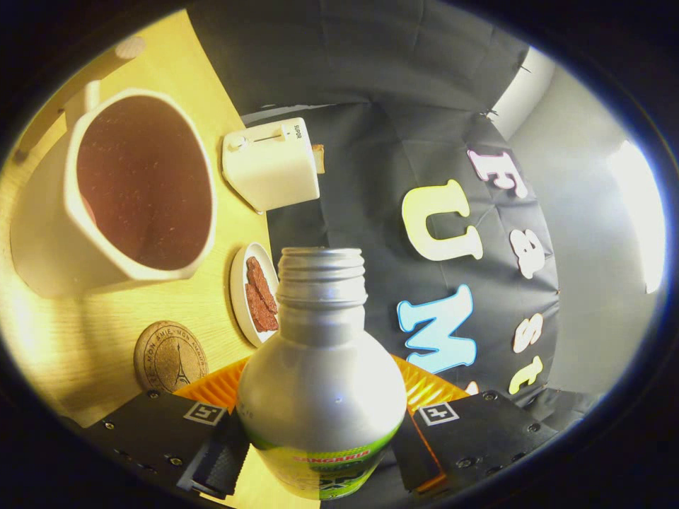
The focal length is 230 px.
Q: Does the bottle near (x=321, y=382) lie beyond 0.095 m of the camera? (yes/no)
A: No
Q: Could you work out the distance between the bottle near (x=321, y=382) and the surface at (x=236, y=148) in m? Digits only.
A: 0.381
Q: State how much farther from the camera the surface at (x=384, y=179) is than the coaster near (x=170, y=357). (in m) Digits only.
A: 0.619
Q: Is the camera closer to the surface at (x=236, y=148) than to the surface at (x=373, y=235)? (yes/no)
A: Yes
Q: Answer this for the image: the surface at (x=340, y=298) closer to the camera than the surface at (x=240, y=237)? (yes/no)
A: Yes
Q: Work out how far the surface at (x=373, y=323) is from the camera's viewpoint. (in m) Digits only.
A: 0.653
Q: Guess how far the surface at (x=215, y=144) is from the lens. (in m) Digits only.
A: 0.322
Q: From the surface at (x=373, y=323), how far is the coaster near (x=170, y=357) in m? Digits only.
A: 0.593
